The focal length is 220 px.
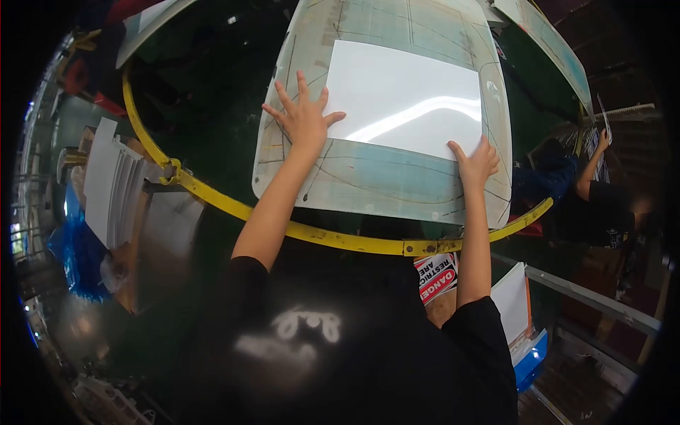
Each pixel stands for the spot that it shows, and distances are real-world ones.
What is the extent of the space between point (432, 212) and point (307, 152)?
11.19 inches

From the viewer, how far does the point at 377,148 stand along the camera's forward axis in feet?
1.302

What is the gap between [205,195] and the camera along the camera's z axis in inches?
20.52

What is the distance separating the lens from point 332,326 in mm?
227

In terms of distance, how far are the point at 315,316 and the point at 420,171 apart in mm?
334

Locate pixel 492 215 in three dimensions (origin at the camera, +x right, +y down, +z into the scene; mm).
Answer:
(361, -1, 442)

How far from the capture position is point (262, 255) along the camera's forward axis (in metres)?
0.309

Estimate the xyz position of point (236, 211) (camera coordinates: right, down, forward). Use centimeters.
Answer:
(-28.6, -1.4, 52.6)

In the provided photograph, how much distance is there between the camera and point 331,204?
0.401 m

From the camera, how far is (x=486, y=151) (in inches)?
14.31

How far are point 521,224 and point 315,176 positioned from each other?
2.436 ft

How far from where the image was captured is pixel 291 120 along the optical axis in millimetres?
340

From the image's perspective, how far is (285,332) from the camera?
0.197 m

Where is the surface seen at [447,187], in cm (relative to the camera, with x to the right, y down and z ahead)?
(22.4, -6.3, 43.4)

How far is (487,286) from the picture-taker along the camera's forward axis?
0.327 meters

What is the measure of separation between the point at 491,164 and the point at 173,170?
2.690 ft
